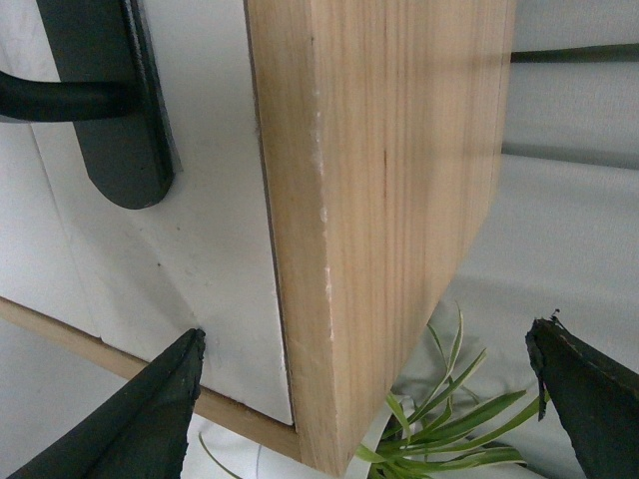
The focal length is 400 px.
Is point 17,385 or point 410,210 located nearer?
point 410,210

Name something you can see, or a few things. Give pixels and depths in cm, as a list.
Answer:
- leafy plant (439,424): 44.2 cm

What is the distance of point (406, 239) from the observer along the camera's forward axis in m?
0.106

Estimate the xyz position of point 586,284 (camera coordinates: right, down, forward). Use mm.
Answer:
(226, 34, 333)

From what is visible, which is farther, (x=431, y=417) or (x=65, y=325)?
(x=431, y=417)

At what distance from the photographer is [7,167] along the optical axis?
11.5cm

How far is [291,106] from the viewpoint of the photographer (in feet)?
0.195

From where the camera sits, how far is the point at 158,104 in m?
0.074

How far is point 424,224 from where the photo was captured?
0.120 meters

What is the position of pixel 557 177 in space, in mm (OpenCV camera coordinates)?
(186, -53, 308)

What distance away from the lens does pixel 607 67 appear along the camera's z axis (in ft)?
0.875

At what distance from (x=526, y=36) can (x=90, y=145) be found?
29.7 centimetres

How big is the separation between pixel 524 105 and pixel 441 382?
0.283 m

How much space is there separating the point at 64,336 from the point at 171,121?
10.9cm

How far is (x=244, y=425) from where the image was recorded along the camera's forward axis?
0.099 metres

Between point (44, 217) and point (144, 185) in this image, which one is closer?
point (144, 185)

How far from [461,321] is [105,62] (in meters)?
0.381

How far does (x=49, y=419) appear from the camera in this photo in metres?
0.235
